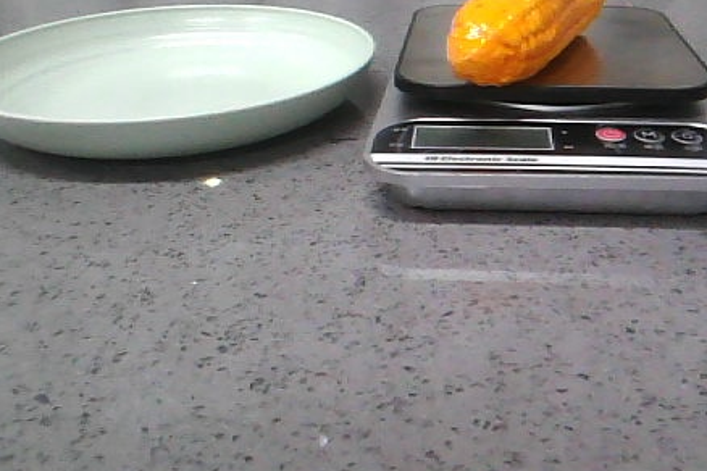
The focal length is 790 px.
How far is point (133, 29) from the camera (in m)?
0.471
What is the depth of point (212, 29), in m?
0.483
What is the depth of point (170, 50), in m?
0.474
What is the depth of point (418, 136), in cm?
32.1
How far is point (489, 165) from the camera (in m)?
0.289
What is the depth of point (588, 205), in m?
0.286
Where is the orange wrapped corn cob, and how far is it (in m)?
(527, 10), 0.310 m
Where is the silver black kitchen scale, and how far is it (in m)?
(556, 97), 0.323 m
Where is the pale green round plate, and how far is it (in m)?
(68, 86), 0.425 m
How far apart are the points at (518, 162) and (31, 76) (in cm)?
28.3
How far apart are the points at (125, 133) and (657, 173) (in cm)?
20.2
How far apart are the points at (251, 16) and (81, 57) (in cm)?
9.8
